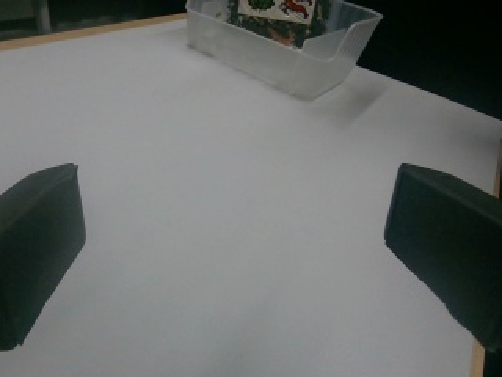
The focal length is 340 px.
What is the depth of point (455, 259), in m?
0.073
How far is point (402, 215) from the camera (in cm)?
8.7
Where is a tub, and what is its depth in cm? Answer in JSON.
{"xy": [287, 60], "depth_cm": 40.3}
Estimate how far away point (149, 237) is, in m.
0.221
